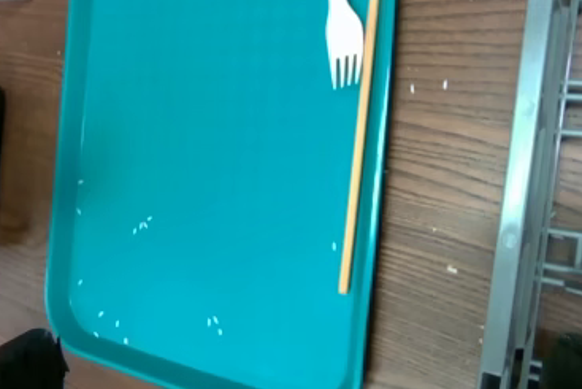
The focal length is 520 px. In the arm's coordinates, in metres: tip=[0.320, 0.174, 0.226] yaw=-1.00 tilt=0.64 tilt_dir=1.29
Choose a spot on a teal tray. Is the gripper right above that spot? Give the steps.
Teal tray: at (195, 300)
Where the gripper would land: (478, 244)
Error right in the picture ≈ -0.206 m
Error up in the picture ≈ -0.053 m
Picture right, in the arm's axes = (cos(yaw), sin(yaw)) = (cos(-1.00), sin(-1.00)) = (0.540, -0.841)
Picture up, in the arm's axes = (-sin(yaw), cos(yaw)) = (0.841, 0.540)
Move = error right × picture right + error up × picture up = -0.206 × (0.540, -0.841) + (-0.053) × (0.841, 0.540) = (-0.156, 0.145) m
New position = tip + move = (0.320, 0.174) + (-0.156, 0.145) = (0.164, 0.319) m
Distance to move = √((-0.156)² + 0.145²) = 0.213 m
Lined up (within 0.02 m)? 0.213 ≥ 0.02, so no
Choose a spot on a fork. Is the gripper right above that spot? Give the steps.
Fork: at (343, 19)
Where the gripper would land: (478, 244)
Error right in the picture ≈ -0.081 m
Error up in the picture ≈ 0.144 m
Picture right, in the arm's axes = (cos(yaw), sin(yaw)) = (cos(-1.00), sin(-1.00)) = (0.540, -0.841)
Picture up, in the arm's axes = (-sin(yaw), cos(yaw)) = (0.841, 0.540)
Move = error right × picture right + error up × picture up = -0.081 × (0.540, -0.841) + 0.144 × (0.841, 0.540) = (0.077, 0.146) m
New position = tip + move = (0.320, 0.174) + (0.077, 0.146) = (0.397, 0.320) m
Distance to move = √(0.077² + 0.146²) = 0.165 m
Lined up (within 0.02 m)? 0.165 ≥ 0.02, so no
